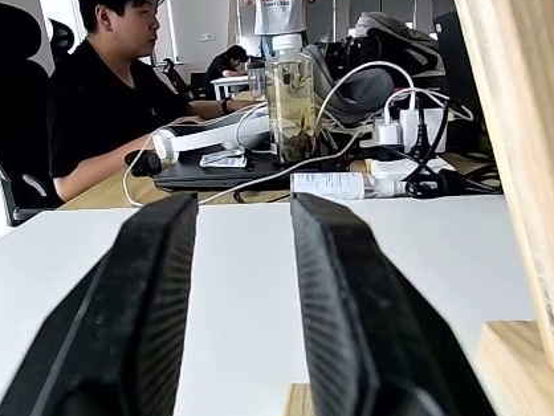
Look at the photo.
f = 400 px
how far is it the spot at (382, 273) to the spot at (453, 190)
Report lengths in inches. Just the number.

18.6

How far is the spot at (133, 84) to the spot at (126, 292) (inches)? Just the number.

46.5

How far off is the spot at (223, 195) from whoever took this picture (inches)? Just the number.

22.9

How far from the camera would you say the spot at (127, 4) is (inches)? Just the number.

38.4

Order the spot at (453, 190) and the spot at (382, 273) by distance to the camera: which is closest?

spot at (382, 273)

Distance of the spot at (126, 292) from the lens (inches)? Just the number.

2.4

